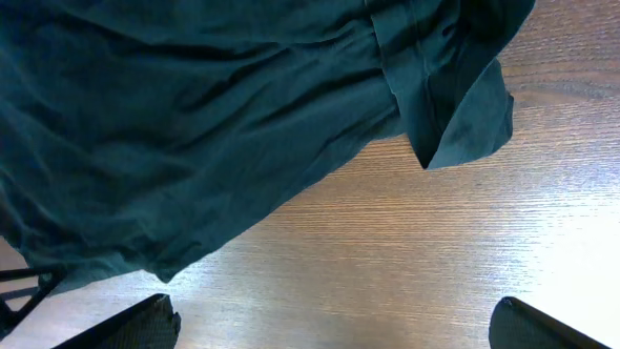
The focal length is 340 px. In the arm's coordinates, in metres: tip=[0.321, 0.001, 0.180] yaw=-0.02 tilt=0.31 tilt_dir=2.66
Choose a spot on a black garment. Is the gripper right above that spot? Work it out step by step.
Black garment: at (187, 105)
Going straight down, the gripper lands at: (401, 165)
Error right in the picture ≈ -0.183 m
Error up in the picture ≈ 0.044 m
Picture right, in the arm's axes = (cos(yaw), sin(yaw)) = (cos(-0.02), sin(-0.02)) = (1.000, -0.020)
Picture up, in the arm's axes = (-sin(yaw), cos(yaw)) = (0.020, 1.000)
Move = error right · picture right + error up · picture up = -0.183 · (1.000, -0.020) + 0.044 · (0.020, 1.000) = (-0.182, 0.048) m
Goal = tip + move = (0.321, 0.001) + (-0.182, 0.048) = (0.139, 0.049) m
Distance to move = √((-0.182)² + 0.048²) = 0.188 m
Lined up (within 0.02 m)? 0.188 ≥ 0.02, so no
